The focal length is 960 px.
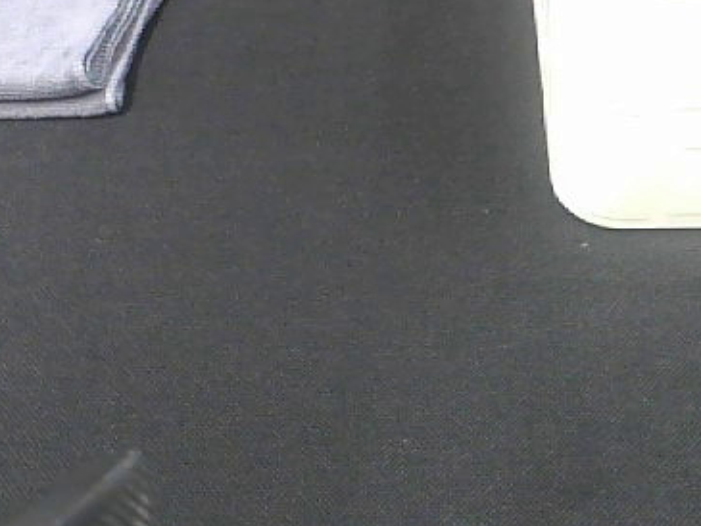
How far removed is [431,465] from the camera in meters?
0.388

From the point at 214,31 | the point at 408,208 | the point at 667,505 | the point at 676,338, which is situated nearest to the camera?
the point at 667,505

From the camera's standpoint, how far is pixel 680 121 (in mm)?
392

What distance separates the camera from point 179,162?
515 millimetres

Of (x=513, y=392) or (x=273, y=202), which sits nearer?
(x=513, y=392)

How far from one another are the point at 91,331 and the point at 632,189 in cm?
25.4

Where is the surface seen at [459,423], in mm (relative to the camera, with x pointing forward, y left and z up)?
(399, -46, -67)

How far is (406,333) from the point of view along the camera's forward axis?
43.1cm

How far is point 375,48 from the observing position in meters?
0.563

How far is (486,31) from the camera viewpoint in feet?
1.854

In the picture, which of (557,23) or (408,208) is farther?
(408,208)

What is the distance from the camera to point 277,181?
1.640 feet

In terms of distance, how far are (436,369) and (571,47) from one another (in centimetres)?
14.8

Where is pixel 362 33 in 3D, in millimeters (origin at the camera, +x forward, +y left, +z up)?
(573, -7, 136)

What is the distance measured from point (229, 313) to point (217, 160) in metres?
0.102

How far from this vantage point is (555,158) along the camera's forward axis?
45.3 centimetres

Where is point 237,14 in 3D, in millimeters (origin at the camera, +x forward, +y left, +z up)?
(593, 68, 151)

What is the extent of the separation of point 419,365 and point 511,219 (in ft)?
0.316

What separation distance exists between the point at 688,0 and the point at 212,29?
320mm

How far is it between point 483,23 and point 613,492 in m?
0.306

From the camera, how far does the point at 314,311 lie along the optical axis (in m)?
0.444

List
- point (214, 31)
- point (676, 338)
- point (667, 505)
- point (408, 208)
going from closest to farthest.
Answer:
point (667, 505) → point (676, 338) → point (408, 208) → point (214, 31)

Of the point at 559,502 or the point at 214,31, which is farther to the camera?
the point at 214,31
